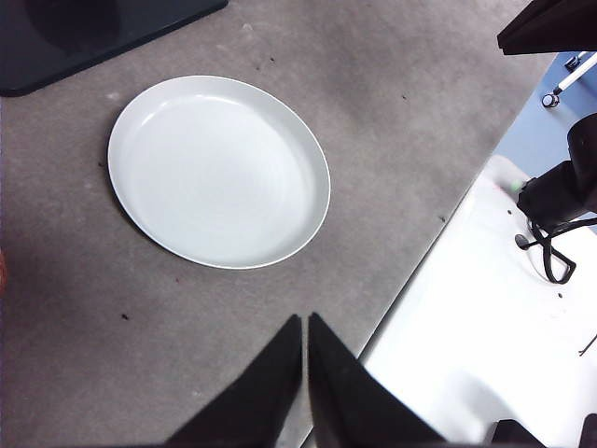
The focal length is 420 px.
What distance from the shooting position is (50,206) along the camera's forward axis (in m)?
0.307

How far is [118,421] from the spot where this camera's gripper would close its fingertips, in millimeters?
212

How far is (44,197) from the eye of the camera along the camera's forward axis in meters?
0.308

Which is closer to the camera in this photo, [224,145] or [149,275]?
[149,275]

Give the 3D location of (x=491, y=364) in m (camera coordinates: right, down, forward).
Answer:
(0.176, 0.133, 0.403)

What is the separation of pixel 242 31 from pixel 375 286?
0.995 feet

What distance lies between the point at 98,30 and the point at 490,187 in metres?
0.448

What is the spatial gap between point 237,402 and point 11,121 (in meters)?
0.341

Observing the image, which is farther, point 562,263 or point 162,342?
point 562,263

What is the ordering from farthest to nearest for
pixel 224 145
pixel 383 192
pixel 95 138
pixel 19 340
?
pixel 383 192, pixel 224 145, pixel 95 138, pixel 19 340

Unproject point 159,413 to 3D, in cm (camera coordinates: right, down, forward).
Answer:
(-9.6, 12.4, 28.0)

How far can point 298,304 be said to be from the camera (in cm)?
35.0

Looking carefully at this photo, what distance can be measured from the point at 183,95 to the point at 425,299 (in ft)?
0.960

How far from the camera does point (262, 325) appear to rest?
33.2cm

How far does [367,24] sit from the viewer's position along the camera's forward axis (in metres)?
0.549

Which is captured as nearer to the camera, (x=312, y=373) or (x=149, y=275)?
(x=312, y=373)

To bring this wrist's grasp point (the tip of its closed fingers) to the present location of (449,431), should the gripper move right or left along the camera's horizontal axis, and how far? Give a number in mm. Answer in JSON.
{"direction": "right", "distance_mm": 119}

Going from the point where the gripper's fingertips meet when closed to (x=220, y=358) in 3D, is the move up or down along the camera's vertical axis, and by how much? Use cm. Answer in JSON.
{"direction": "down", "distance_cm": 6.8}

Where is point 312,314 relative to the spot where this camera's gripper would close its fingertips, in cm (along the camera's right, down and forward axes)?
(0.4, 4.5, 22.9)

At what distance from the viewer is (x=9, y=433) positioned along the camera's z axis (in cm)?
24.5

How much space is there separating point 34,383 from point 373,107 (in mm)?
407

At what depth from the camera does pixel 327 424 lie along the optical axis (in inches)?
3.45

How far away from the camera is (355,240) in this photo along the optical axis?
0.400m

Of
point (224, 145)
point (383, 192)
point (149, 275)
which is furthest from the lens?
point (383, 192)

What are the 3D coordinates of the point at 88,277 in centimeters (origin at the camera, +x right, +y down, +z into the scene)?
(-15.2, 3.7, 29.7)

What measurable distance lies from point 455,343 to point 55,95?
0.408m

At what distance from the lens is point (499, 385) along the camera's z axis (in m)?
0.397
